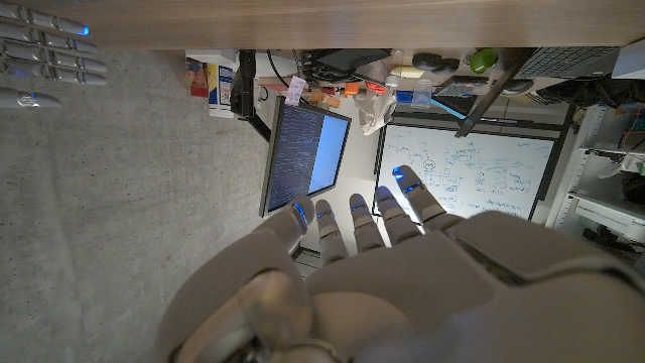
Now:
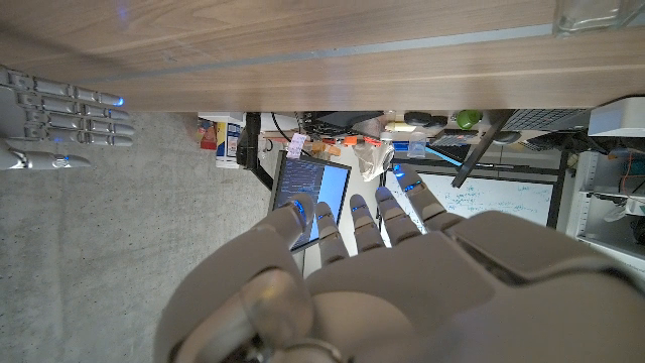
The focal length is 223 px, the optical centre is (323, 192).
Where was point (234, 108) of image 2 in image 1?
[225, 44]
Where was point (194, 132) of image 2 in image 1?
[182, 76]
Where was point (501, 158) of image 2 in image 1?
[505, 113]
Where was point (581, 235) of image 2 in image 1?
[572, 191]
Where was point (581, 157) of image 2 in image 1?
[587, 112]
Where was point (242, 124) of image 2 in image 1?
[235, 67]
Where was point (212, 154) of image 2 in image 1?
[204, 102]
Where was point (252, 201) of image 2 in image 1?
[249, 154]
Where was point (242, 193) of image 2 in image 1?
[238, 145]
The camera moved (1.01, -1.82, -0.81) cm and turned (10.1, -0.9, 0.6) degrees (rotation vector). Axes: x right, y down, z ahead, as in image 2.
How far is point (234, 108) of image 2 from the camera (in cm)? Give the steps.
Same point in image 1: (225, 44)
Lens distortion: small, but non-square pixels can throw off triangulation
Estimated depth ≈ 63.0 cm
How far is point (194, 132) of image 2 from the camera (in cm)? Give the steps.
Same point in image 1: (182, 76)
Lens distortion: small, but non-square pixels can throw off triangulation
Estimated depth ≈ 113.2 cm
